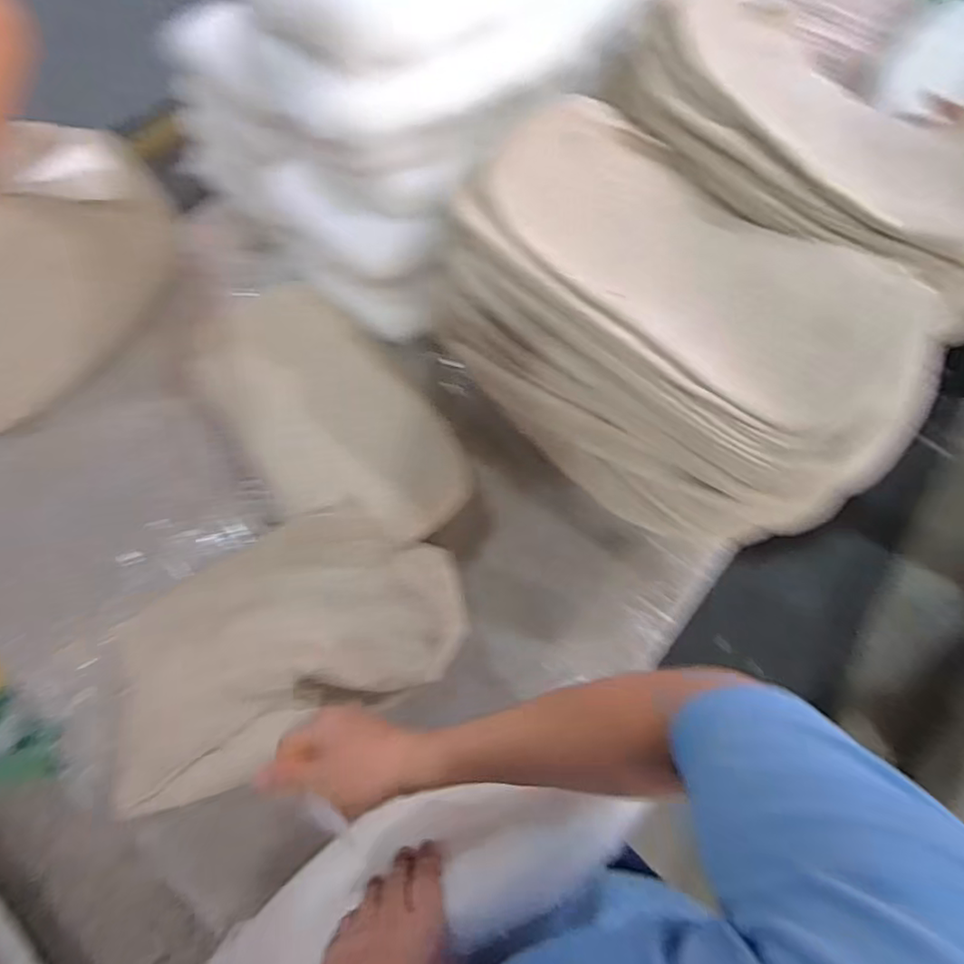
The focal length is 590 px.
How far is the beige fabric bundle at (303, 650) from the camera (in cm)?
66.0
